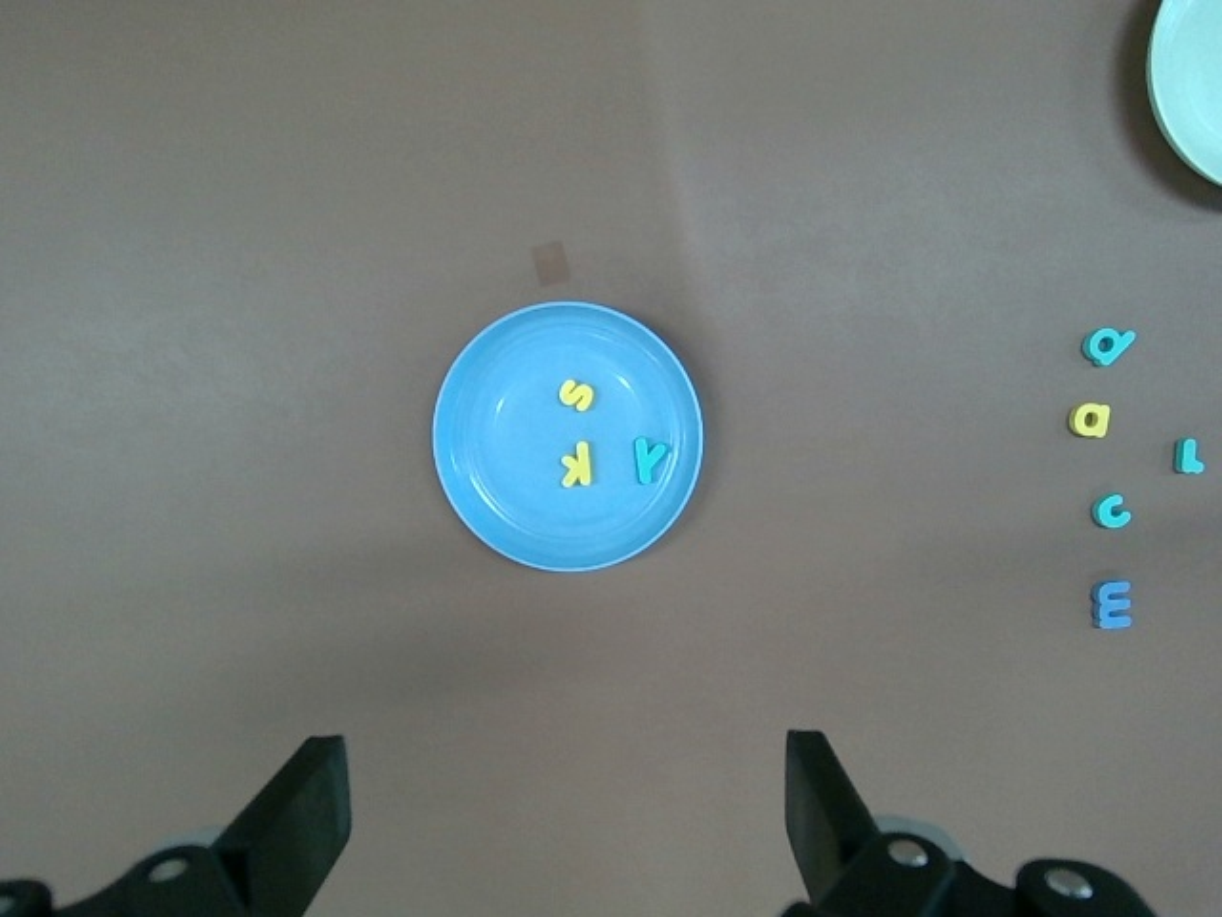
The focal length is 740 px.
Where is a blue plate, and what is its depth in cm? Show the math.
Location: (510, 428)
Edge pixels: (568, 302), (568, 570)
Span in pixels = 570 - 302 = 268 px
True span ~ 19.8 cm
Depth = focal length * true span / span in pixels = 740 * 19.8 / 268 = 54.7 cm
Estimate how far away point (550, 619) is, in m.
0.581
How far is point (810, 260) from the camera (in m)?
0.544
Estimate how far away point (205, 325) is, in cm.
56.4
